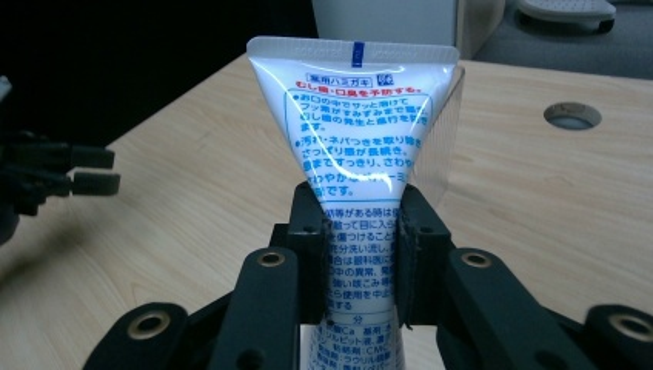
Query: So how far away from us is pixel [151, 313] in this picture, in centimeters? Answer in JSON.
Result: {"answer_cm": 5.9}
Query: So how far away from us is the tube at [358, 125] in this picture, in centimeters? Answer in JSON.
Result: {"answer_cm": 9.4}
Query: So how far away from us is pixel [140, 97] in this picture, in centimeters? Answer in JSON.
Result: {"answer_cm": 121.1}
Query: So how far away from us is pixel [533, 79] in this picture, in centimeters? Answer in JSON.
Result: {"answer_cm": 40.5}
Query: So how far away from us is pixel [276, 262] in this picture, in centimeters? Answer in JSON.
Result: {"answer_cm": 7.1}
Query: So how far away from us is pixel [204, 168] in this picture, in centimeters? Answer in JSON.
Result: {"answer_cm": 42.1}
